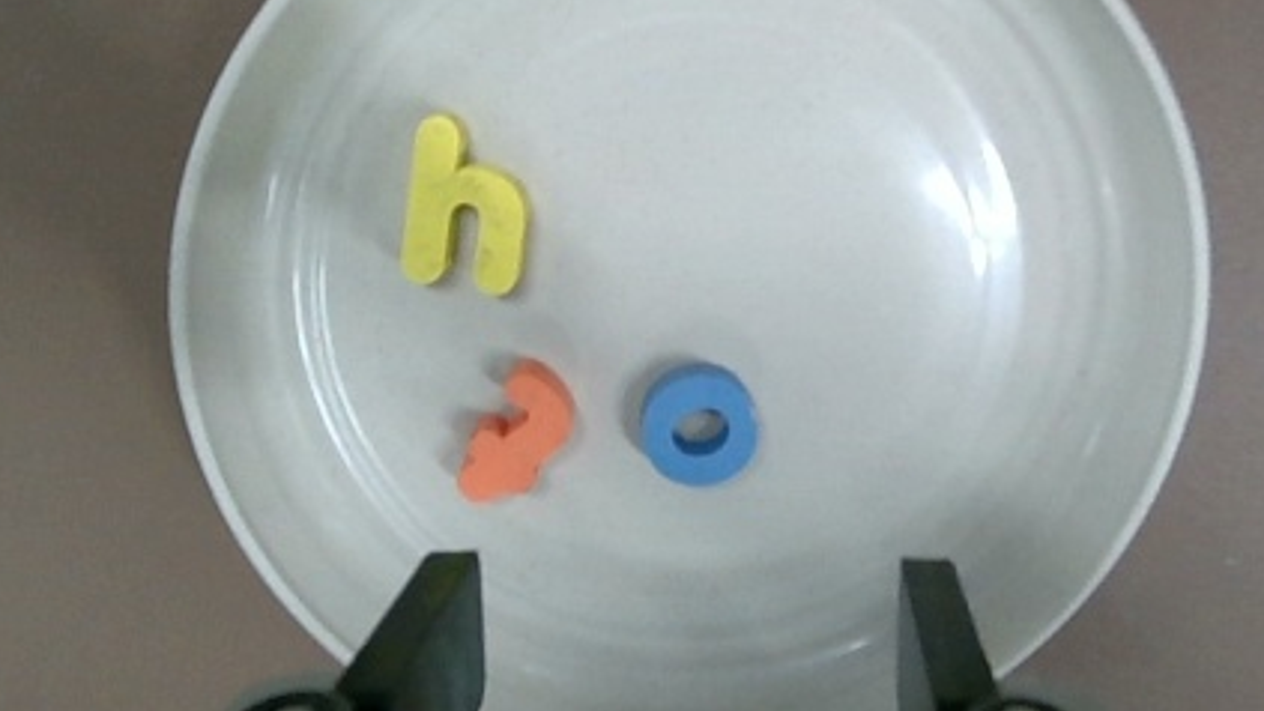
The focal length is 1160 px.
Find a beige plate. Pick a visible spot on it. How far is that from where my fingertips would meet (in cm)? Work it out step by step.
Where the fingertips would meet: pixel (696, 616), depth ≈ 16.4 cm
Beige plate: pixel (1065, 73), depth ≈ 22.9 cm
Forward = object depth - fingertip depth = 22.9 - 16.4 = 6.5 cm
Right of the fingertips ≈ 6.9 cm
Down from the fingertips ≈ -8.4 cm
Total distance = √(forward² + right² + down²) = √(6.5² + 6.9² + (-8.4)²) = 12.7 cm
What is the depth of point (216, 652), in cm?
25.0
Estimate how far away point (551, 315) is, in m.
0.238
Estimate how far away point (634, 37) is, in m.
0.228
